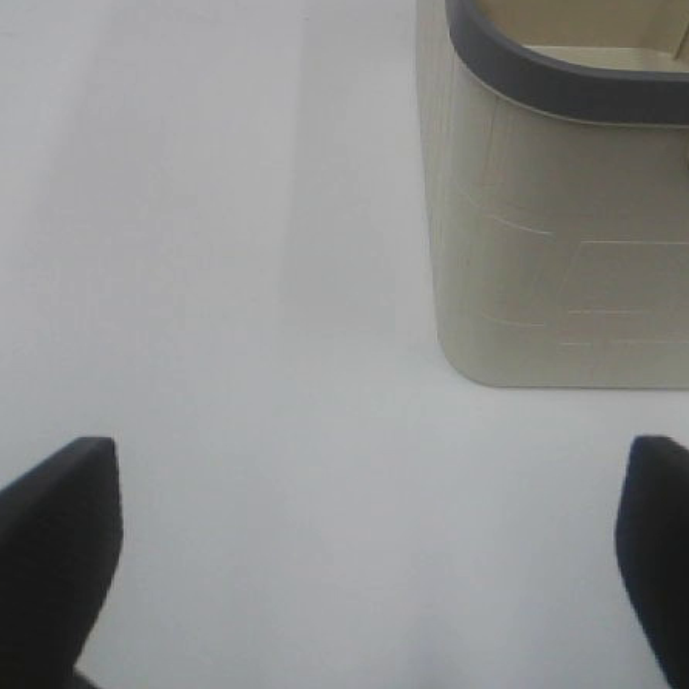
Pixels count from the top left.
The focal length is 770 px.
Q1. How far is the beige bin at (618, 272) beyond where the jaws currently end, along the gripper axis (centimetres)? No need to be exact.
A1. 21

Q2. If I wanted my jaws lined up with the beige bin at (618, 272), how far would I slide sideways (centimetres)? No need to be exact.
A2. right 11

